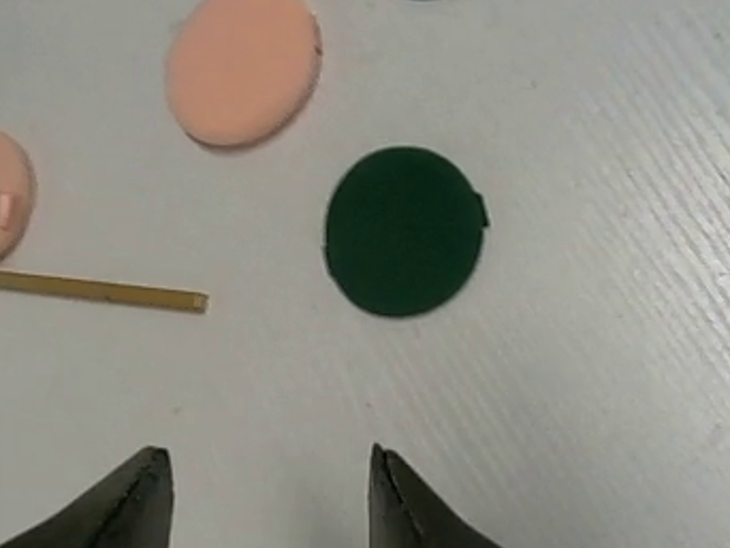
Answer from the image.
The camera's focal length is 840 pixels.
Input: The location of the peach-pink disc near <244, 62>: how do I move the dark green disc near <404, 214> there, using the camera's left/right, up/down and forward/back? (Unit: centimetres) Count right and up and forward as positive. Return JSON.
Output: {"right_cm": -5.2, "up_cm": 5.9, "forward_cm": 2.9}
Input: The peach-pink disc near <244, 62> narrower than 9 centimetres? Return JSON.
Output: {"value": true}
Input: Robot gripper fingers open to 3 centimetres: is the dark green disc near <404, 214> narrow enough to fit between them? Return JSON.
Output: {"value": false}
